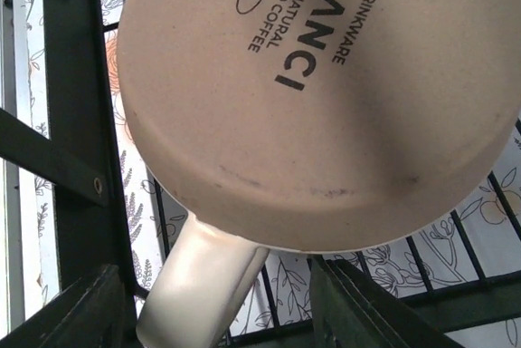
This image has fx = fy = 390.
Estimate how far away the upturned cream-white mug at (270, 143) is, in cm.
7.4
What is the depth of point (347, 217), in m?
0.068
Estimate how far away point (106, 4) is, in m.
0.226
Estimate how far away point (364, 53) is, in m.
0.074
